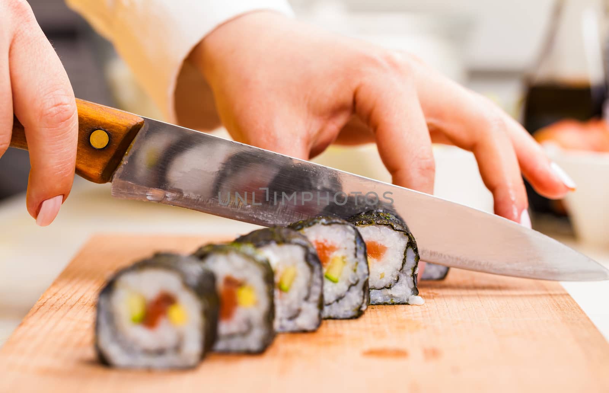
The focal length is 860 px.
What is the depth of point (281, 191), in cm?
35.7
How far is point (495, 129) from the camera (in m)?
0.41
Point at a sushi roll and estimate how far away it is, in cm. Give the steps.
Position in the image: (157, 313)
Edges: (96, 349), (214, 282)
Size in pixels = √((214 − 96)² + (349 − 282)²) = 136 px
Real size ≈ 4.3 cm
Distance = focal length × real size / size in pixels = 860 × 4.3 / 136 = 27.2 cm
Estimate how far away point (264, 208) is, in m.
0.36
